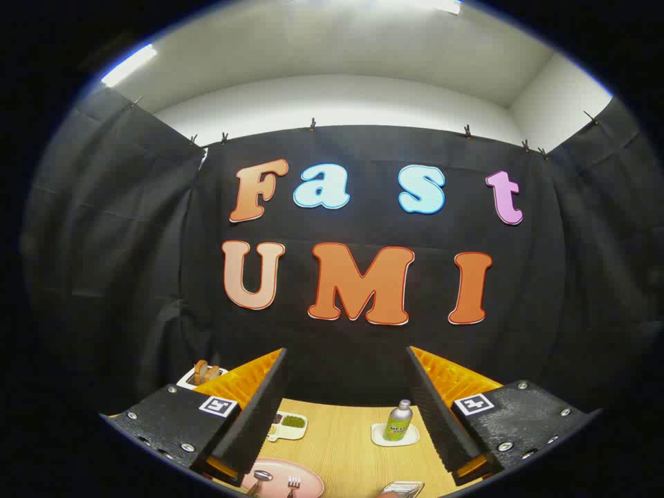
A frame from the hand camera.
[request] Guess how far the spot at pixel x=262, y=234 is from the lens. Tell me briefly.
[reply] The range from the camera to the spot at pixel x=262, y=234 is 879 millimetres.
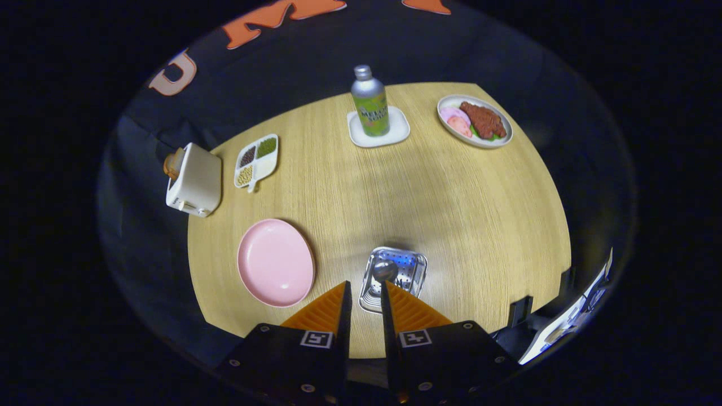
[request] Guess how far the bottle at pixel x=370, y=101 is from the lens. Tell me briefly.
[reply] The range from the camera to the bottle at pixel x=370, y=101 is 264 millimetres.
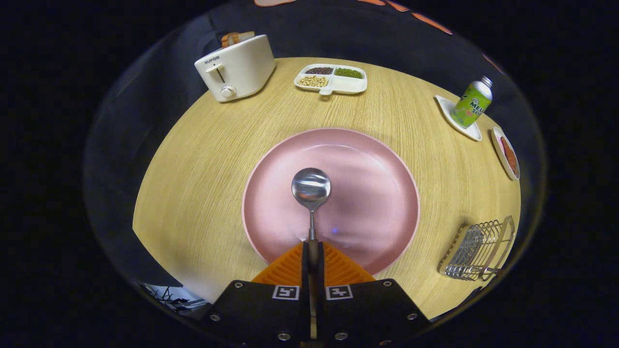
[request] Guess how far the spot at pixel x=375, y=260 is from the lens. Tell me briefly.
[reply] The range from the camera to the spot at pixel x=375, y=260 is 147 millimetres.
